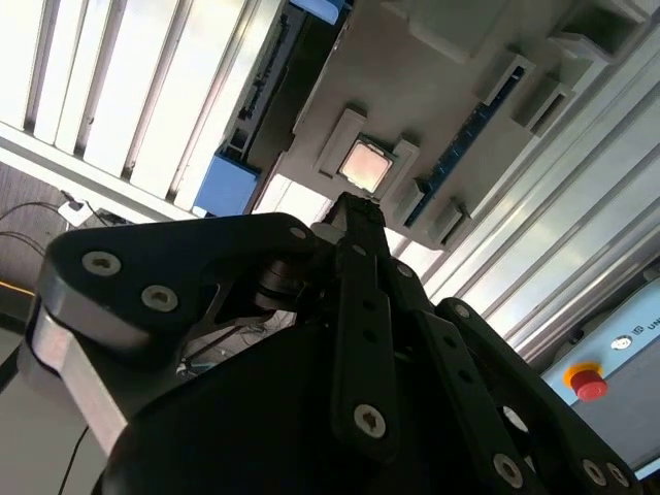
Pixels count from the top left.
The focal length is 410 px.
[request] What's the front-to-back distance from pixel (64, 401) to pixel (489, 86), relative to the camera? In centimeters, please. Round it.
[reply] Approx. 20cm
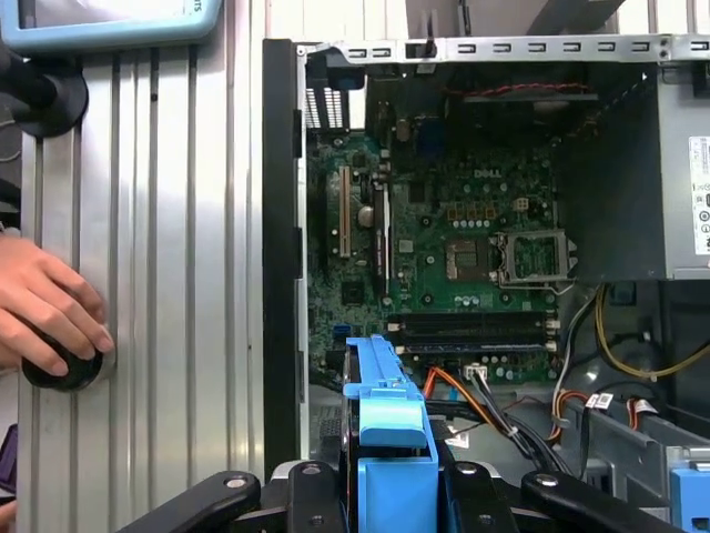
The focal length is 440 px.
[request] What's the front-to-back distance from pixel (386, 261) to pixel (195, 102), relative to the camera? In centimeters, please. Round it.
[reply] Approx. 10cm
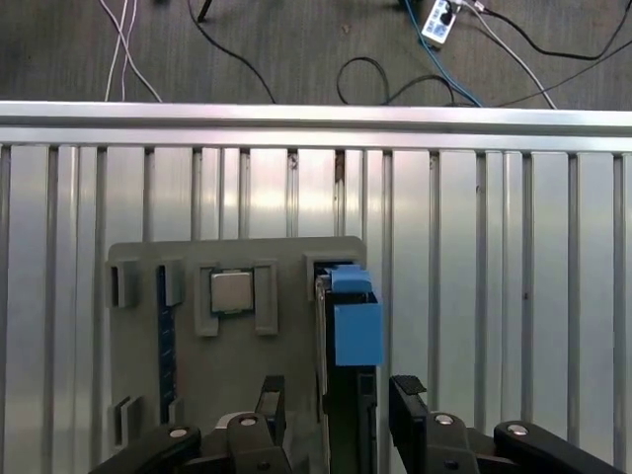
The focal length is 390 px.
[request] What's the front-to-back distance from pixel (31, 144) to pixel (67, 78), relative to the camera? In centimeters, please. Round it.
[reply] Approx. 85cm
